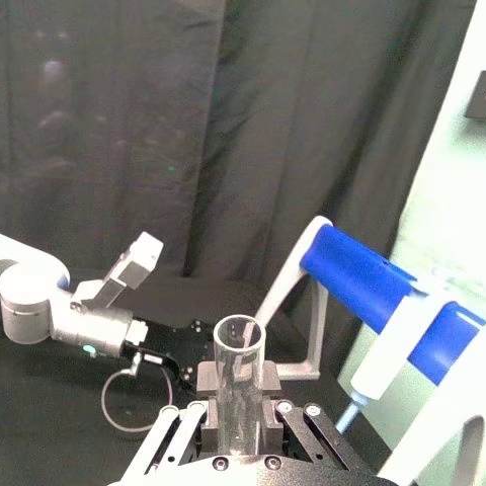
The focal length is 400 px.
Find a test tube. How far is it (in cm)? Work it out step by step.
Position in the image: (240, 338)
Edge pixels: (218, 385), (261, 385)
Size in pixels = 261 − 218 = 43 px
Physical size ≈ 1.8 cm
Distance = focal length × physical size / size in pixels = 400 × 1.8 / 43 = 16.7 cm
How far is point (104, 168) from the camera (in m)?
0.817
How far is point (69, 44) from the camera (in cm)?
72.5
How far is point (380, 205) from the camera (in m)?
0.938
